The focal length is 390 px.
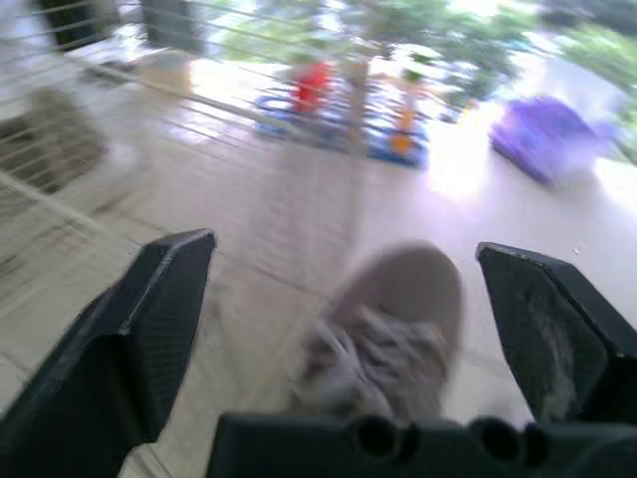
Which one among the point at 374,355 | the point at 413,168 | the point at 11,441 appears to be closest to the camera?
the point at 11,441

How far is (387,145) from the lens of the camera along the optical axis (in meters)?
0.51

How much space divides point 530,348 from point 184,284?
7.1 centimetres

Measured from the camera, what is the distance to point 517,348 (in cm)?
8.3

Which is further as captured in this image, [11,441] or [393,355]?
[393,355]

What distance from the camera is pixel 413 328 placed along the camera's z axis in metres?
0.30

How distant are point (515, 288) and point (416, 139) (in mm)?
486

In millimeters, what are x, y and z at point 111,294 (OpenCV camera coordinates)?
(-36, 10, 67)

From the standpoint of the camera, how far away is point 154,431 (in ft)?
0.22

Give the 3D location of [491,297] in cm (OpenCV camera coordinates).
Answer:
(4.3, 1.5, 9.7)

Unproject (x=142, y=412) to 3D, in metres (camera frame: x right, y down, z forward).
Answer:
(-0.030, 0.030, 0.065)

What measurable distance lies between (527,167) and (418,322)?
312mm

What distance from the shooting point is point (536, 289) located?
76mm

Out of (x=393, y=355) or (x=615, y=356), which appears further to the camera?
(x=393, y=355)

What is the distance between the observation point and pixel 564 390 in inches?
2.63

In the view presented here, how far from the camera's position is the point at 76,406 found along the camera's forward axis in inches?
2.20

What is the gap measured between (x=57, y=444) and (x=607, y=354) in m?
0.08

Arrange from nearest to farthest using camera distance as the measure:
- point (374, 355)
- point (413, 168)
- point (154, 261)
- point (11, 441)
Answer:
point (11, 441) → point (154, 261) → point (374, 355) → point (413, 168)

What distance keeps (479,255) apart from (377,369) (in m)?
0.19

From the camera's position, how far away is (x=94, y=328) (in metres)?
0.06

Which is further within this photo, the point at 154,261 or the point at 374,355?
the point at 374,355

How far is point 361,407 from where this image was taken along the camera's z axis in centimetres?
24.5
